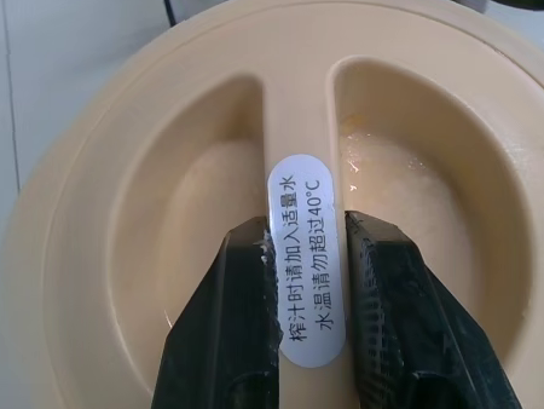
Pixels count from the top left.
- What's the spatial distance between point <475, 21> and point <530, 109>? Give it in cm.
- around 2.6 cm
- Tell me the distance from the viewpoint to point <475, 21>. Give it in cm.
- around 11.3 cm
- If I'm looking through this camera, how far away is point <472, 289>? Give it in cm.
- around 10.3 cm
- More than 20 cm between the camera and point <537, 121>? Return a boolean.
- false
